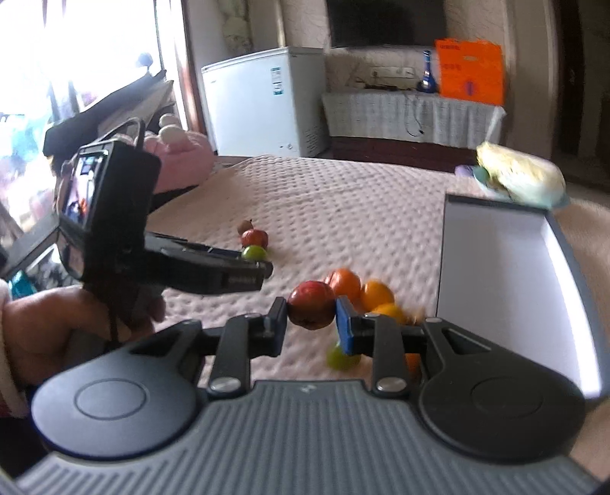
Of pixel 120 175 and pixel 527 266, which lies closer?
pixel 120 175

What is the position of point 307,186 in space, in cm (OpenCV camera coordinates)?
(-0.4, -9.4, 54.4)

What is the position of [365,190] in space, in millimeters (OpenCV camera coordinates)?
(101, -80, 505)

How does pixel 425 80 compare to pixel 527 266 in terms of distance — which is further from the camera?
pixel 425 80

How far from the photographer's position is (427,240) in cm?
35.8

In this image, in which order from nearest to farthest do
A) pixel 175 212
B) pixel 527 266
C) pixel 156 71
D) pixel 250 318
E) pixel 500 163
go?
pixel 250 318 → pixel 527 266 → pixel 500 163 → pixel 175 212 → pixel 156 71

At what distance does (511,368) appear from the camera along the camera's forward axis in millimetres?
52

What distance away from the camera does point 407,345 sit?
0.085m

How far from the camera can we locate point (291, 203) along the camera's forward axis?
48.8 centimetres

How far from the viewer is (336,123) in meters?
1.912

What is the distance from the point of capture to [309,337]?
0.252 m

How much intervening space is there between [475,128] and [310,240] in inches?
61.79

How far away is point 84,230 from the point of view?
0.107 meters

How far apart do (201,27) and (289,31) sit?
2.608 ft

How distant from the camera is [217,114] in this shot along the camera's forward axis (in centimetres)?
206.4

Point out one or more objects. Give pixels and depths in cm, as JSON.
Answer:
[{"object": "round red fruit", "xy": [312, 309], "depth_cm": 13.4}]

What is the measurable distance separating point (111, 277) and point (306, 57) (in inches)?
80.82

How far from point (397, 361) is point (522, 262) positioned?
0.333 m
